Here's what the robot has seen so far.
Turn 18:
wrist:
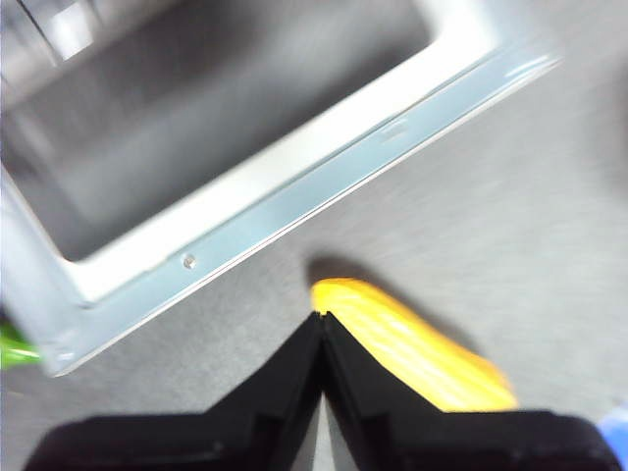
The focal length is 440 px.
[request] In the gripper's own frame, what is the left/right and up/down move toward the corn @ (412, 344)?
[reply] Right: 49 mm / down: 70 mm
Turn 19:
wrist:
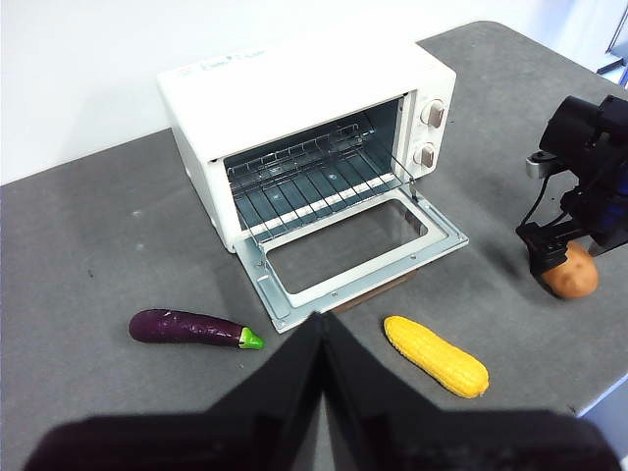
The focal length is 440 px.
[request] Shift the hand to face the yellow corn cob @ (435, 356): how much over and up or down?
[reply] Right: 130 mm / down: 240 mm
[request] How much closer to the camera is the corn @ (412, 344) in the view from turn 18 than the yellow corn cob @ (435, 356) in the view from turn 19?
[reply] 271 mm
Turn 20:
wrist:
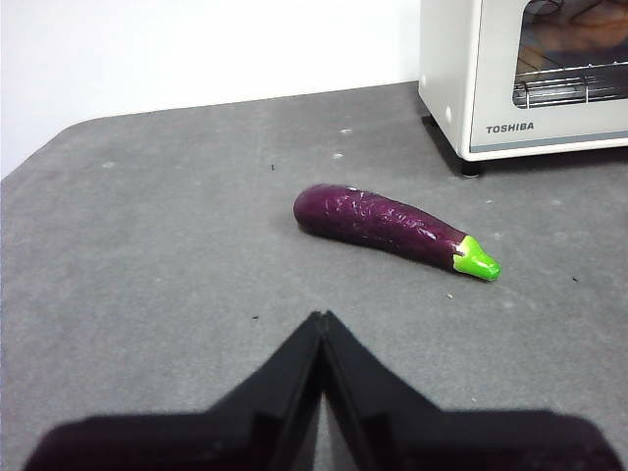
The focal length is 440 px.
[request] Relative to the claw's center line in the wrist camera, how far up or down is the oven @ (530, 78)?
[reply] Up: 63 mm
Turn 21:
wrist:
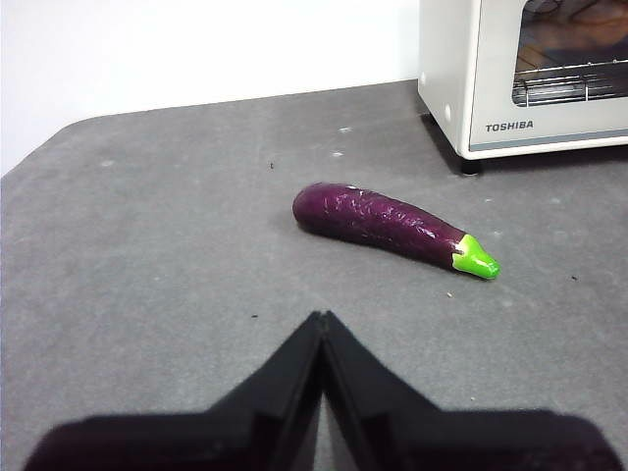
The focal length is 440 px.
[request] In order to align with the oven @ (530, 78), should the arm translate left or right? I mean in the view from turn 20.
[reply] Right
